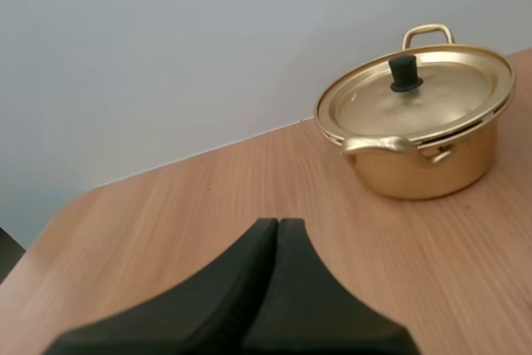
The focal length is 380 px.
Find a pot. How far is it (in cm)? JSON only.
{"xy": [410, 117], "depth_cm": 29.1}
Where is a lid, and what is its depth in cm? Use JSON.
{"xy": [422, 94], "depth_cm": 31.0}
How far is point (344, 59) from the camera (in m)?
0.473
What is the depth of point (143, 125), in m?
0.488
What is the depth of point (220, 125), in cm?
50.0
